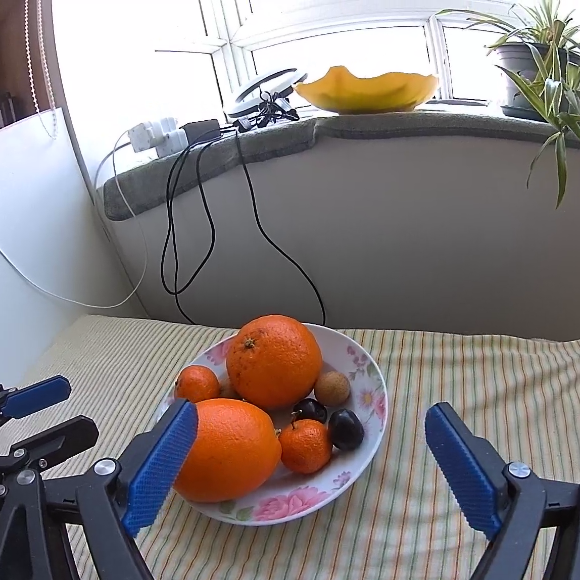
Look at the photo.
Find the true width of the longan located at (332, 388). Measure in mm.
26 mm
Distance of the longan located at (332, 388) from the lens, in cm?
21.8 cm
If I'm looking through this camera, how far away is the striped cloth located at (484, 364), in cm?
23.6 cm
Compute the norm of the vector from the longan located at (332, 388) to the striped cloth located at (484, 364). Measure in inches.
5.3 in
